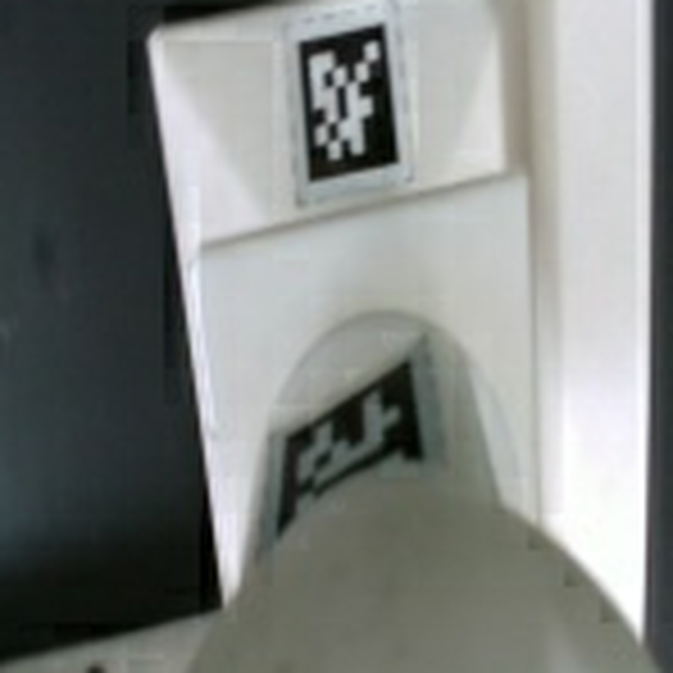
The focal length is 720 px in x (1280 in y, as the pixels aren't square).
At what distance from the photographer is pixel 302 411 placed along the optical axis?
11.0cm

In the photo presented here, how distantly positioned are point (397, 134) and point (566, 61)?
0.037m

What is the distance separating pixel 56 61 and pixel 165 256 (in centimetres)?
3.5

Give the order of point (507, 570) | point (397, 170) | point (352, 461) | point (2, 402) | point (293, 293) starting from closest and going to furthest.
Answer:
point (507, 570)
point (352, 461)
point (293, 293)
point (397, 170)
point (2, 402)

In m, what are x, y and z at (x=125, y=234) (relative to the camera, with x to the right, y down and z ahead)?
(-0.052, -0.014, 0.184)

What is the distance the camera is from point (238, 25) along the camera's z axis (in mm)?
165

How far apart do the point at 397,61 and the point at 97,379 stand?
90 mm

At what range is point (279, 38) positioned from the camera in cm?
16.4

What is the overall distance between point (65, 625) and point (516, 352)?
0.453ft

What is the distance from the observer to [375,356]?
0.356 feet

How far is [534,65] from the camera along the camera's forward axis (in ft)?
0.535

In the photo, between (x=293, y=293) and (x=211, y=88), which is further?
(x=211, y=88)

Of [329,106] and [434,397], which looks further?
[329,106]

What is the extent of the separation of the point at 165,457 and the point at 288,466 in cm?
9.9

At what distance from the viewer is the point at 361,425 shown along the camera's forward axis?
0.333ft

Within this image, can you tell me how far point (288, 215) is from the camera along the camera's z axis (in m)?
0.157

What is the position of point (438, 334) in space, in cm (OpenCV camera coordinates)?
(1.6, 0.0, 11.1)

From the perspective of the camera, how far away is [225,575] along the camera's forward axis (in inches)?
7.61

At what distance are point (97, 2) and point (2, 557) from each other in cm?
8.8

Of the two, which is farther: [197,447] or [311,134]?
[197,447]

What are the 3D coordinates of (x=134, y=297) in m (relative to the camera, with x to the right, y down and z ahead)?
(-0.051, -0.005, 0.187)

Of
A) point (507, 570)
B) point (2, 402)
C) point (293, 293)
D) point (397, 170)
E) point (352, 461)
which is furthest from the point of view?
point (2, 402)

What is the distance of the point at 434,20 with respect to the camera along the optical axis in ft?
0.534
